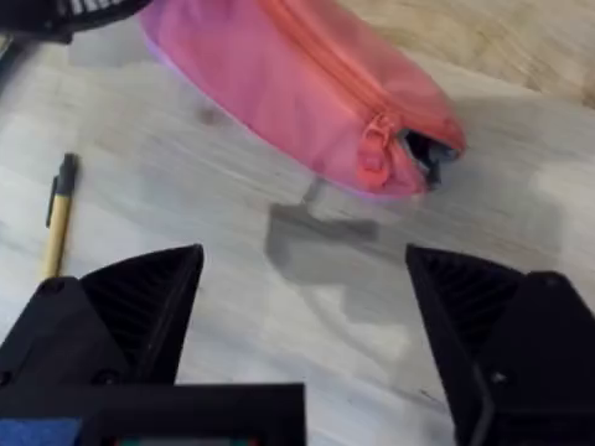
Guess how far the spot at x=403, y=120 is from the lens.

220 mm

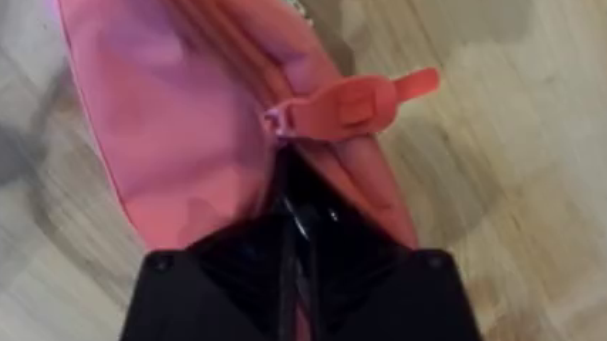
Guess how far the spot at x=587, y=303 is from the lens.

293 mm

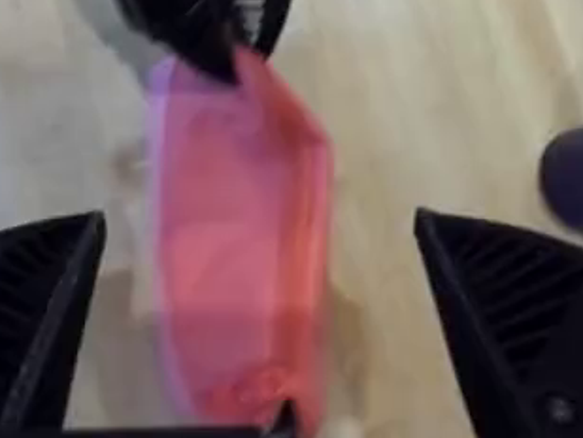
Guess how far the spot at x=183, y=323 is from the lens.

359 mm

